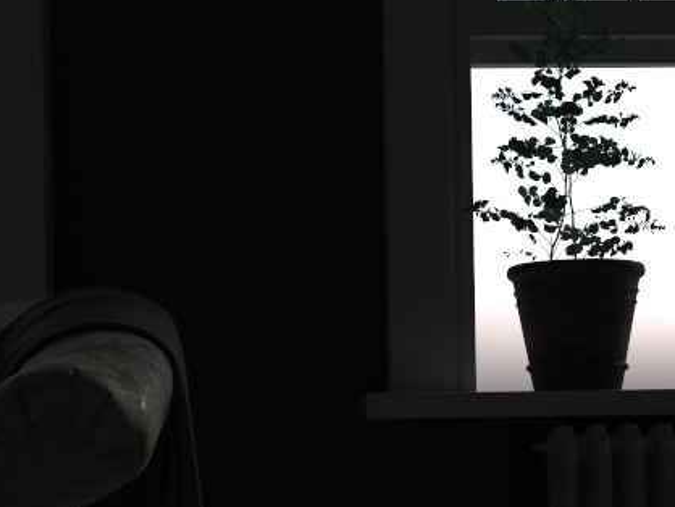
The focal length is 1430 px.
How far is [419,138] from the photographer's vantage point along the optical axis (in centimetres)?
398

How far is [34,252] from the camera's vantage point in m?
3.90

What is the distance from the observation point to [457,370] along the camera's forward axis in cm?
396

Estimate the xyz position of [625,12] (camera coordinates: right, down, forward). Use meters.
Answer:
(0.80, -0.67, 4.08)

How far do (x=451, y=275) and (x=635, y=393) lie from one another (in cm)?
59

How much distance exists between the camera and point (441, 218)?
3960 millimetres

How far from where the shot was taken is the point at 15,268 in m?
3.90

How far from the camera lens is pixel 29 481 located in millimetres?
2321

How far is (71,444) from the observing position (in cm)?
233

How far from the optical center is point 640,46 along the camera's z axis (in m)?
4.12

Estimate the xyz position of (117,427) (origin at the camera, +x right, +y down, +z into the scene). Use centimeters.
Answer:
(-36, 28, 232)

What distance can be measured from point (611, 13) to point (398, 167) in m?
0.74

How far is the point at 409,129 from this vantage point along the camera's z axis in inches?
157

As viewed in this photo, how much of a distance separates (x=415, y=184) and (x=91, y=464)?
1.83 meters

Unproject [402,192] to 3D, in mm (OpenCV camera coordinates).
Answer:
(179, -163, 3964)
